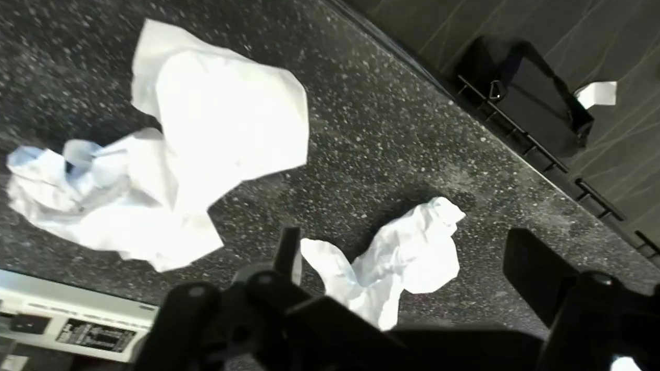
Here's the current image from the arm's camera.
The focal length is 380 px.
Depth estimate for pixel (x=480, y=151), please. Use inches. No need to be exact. Around 14 in
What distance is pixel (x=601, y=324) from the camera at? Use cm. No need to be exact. Around 9 cm
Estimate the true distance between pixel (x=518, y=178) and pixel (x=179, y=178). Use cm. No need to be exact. Around 32 cm
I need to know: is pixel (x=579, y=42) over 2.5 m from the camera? No
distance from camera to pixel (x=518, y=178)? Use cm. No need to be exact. Around 38 cm
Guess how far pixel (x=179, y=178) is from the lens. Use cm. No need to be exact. Around 24 cm
